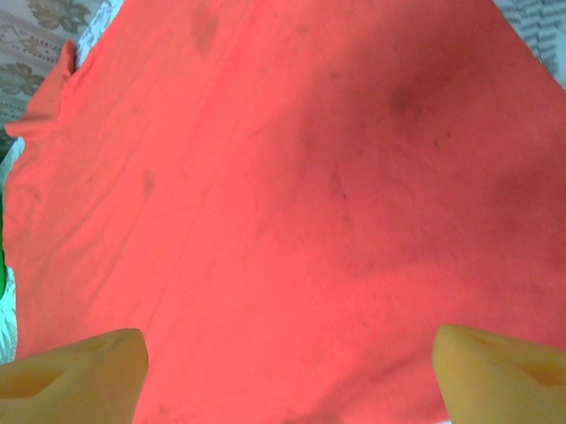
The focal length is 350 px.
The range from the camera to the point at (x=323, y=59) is 21.6cm.
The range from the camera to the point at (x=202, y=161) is 27.4cm.
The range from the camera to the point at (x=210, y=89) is 27.7cm.
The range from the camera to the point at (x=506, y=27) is 15.7cm.
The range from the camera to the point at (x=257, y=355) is 22.3cm.
